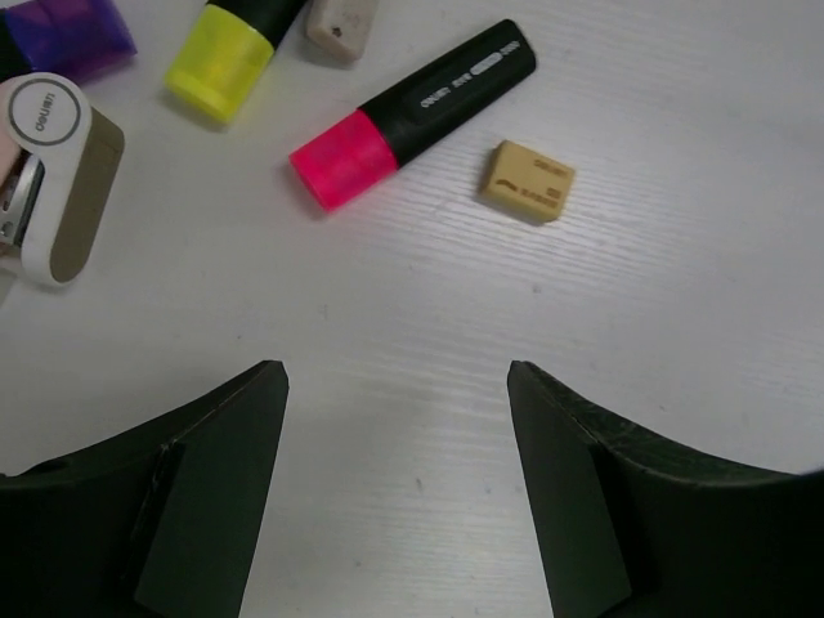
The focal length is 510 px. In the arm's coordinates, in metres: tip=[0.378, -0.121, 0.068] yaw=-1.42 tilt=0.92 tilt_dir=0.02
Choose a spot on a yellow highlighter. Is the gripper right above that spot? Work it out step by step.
Yellow highlighter: pixel (222, 61)
Going straight down, the gripper lands at: (378, 359)
Error right in the image ≈ -0.057 m
Error up in the image ≈ 0.107 m
Image right, in the arm's axes = (cos(yaw), sin(yaw)) = (cos(-1.42), sin(-1.42)) = (0.150, -0.989)
Image up, in the arm's axes = (-sin(yaw), cos(yaw)) = (0.989, 0.150)
Move = error right · image right + error up · image up = -0.057 · (0.150, -0.989) + 0.107 · (0.989, 0.150) = (0.097, 0.072) m
Target = tip + move = (0.378, -0.121) + (0.097, 0.072) = (0.475, -0.049) m
Length of the move = √(0.097² + 0.072²) = 0.121 m
Lined up (within 0.02 m)? 0.121 ≥ 0.02, so no
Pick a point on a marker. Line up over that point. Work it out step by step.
Marker: pixel (407, 119)
Going straight down, the gripper lands at: (378, 359)
Error right in the image ≈ 0.009 m
Error up in the image ≈ 0.091 m
Image right, in the arm's axes = (cos(yaw), sin(yaw)) = (cos(-1.42), sin(-1.42)) = (0.150, -0.989)
Image up, in the arm's axes = (-sin(yaw), cos(yaw)) = (0.989, 0.150)
Move = error right · image right + error up · image up = 0.009 · (0.150, -0.989) + 0.091 · (0.989, 0.150) = (0.091, 0.005) m
Target = tip + move = (0.378, -0.121) + (0.091, 0.005) = (0.469, -0.116) m
Length of the move = √(0.091² + 0.005²) = 0.091 m
Lined up before the move (within 0.02 m)? 0.091 ≥ 0.02, so no
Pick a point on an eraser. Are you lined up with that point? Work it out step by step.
Eraser: pixel (528, 183)
Going straight down, the gripper lands at: (378, 359)
Error right in the image ≈ 0.057 m
Error up in the image ≈ 0.069 m
Image right, in the arm's axes = (cos(yaw), sin(yaw)) = (cos(-1.42), sin(-1.42)) = (0.150, -0.989)
Image up, in the arm's axes = (-sin(yaw), cos(yaw)) = (0.989, 0.150)
Move = error right · image right + error up · image up = 0.057 · (0.150, -0.989) + 0.069 · (0.989, 0.150) = (0.077, -0.046) m
Target = tip + move = (0.378, -0.121) + (0.077, -0.046) = (0.455, -0.167) m
Length of the move = √(0.077² + (-0.046)²) = 0.090 m
Lined up (within 0.02 m)? 0.090 ≥ 0.02, so no
